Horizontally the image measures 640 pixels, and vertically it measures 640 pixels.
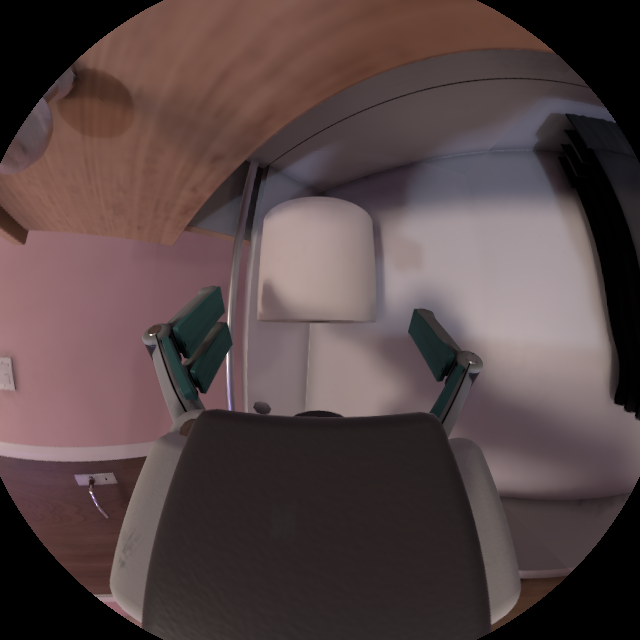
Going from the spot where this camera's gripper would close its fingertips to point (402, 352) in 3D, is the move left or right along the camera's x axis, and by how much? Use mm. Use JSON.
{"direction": "right", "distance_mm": 82}

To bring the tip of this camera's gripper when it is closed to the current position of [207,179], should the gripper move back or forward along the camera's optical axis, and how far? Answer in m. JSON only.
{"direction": "back", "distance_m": 0.050}

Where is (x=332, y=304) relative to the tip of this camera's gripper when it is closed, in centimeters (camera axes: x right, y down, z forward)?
(0.9, -1.0, 1.6)

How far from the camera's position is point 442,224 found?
0.565ft

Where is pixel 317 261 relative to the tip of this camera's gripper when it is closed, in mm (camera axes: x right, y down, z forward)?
(-1, -40, 16)

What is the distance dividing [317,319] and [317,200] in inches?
3.67

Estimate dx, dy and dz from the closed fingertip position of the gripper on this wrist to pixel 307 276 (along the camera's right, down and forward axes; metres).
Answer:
(-0.008, -0.029, 0.015)

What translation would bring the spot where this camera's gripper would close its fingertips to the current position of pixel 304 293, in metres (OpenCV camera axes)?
(-0.010, -0.017, 0.015)

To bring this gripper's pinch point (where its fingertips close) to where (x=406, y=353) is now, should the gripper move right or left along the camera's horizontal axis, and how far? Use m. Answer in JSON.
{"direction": "right", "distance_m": 0.085}

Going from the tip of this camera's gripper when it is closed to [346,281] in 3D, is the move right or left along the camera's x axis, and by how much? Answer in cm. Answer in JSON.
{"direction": "right", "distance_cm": 2.0}

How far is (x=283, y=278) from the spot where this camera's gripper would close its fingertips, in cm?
4.4

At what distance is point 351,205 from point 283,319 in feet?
0.352

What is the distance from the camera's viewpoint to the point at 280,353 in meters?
0.249

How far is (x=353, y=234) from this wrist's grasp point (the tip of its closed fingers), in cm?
7.5

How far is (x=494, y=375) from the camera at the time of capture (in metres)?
0.138

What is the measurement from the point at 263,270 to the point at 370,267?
3.50 inches

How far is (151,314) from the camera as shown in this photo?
0.460 metres

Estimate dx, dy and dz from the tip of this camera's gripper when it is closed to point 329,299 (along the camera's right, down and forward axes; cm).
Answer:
(0.7, -1.3, 1.5)

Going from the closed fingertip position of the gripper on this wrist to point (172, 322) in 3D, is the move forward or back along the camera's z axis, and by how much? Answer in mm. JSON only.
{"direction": "back", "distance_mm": 49}

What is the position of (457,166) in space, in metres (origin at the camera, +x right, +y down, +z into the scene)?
(0.145, -0.162, 0.153)
